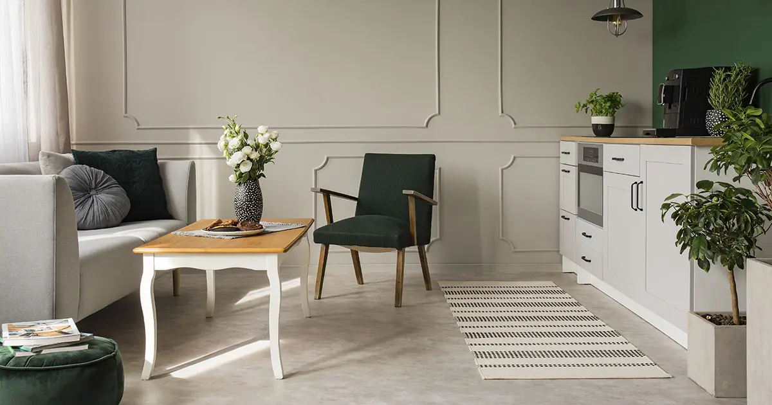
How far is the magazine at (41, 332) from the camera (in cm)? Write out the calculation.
Opposite edges: (2, 336), (78, 329)
Physical size ~ 24.7 cm
Size in the image = sqrt((78 - 2)**2 + (336 - 329)**2) = 76 px
Focal length ~ 690 px
Depth = focal length * physical size / size in the image = 690 * 24.7 / 76 = 224.2 cm
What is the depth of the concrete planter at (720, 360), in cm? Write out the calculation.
Opposite edges: (705, 313), (706, 391)
Physical size ~ 27.5 cm
Size in the image = sqrt((706 - 705)**2 + (391 - 313)**2) = 78 px
Depth = focal length * physical size / size in the image = 690 * 27.5 / 78 = 243.3 cm
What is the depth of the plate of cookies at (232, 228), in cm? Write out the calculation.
Opposite edges: (201, 230), (265, 230)
Physical size ~ 28.7 cm
Size in the image = 265 - 201 = 64 px
Depth = focal length * physical size / size in the image = 690 * 28.7 / 64 = 309.4 cm
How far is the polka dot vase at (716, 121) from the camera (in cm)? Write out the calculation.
Opposite edges: (715, 109), (715, 136)
Physical size ~ 13.3 cm
Size in the image = 136 - 109 = 27 px
Depth = focal length * physical size / size in the image = 690 * 13.3 / 27 = 339.9 cm
